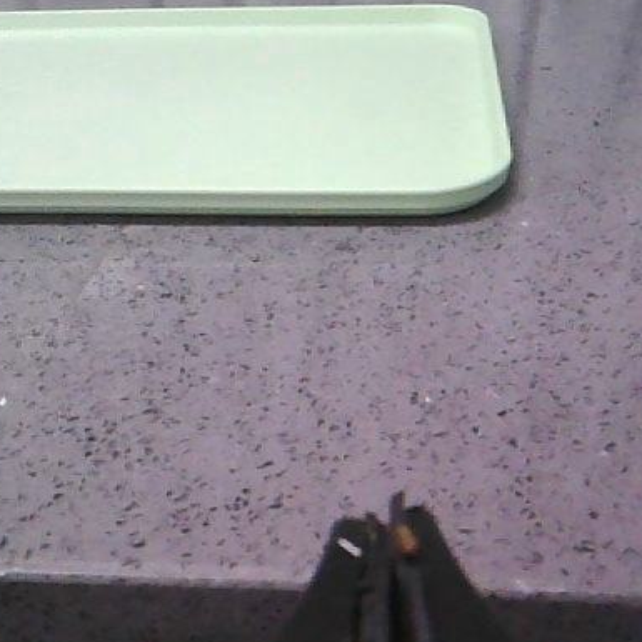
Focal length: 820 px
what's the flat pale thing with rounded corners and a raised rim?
It's a light green tray.

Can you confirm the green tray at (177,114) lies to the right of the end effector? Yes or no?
No

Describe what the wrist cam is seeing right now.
A pale green tray with rounded corners sits on a speckled purplish-grey countertop, running off the left side of the view. The tray looks empty as far as it can be seen. Dark gripper fingertips show at the bottom, near the front edge of the counter.

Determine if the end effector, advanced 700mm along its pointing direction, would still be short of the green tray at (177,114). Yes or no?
No

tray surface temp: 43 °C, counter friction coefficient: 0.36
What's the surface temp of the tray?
The tray's surface temp is 43 °C.

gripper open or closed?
Closed, or nearly so.

